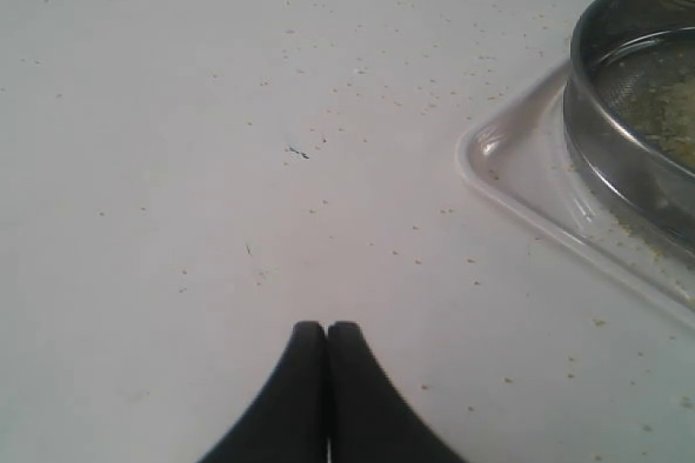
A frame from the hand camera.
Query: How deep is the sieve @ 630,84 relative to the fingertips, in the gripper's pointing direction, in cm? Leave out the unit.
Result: 23
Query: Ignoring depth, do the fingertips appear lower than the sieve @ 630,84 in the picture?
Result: yes
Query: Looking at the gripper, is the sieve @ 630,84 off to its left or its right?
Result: right
